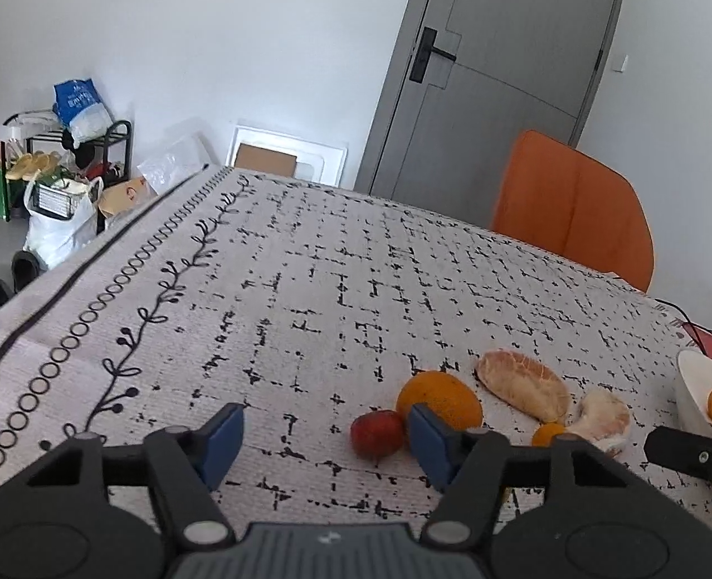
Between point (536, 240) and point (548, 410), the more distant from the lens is point (536, 240).
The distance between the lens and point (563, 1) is 1264 millimetres.
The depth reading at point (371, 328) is 254 millimetres.
